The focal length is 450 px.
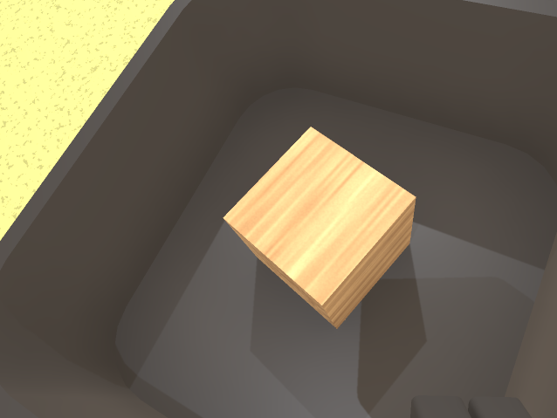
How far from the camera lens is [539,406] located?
0.118 metres

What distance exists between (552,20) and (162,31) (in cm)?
12.8

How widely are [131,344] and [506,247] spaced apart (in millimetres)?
160

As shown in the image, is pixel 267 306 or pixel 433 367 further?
pixel 267 306

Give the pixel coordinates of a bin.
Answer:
(215, 327)

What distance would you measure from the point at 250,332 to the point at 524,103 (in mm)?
139

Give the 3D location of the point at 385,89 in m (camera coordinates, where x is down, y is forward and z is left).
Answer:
(-0.053, 0.200, -0.048)

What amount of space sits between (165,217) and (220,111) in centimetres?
5.6

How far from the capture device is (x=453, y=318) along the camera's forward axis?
0.171m

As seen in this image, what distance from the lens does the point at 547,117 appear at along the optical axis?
0.545ft

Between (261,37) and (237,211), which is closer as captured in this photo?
(237,211)

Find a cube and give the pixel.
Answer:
(325,223)

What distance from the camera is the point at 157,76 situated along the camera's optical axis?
16.8 centimetres

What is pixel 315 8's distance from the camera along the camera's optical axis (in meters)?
0.175

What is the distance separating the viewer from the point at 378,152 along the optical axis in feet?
0.676

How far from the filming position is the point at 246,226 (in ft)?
0.505

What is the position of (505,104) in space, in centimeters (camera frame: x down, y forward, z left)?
(-4.1, 17.3, -8.8)

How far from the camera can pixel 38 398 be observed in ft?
0.427
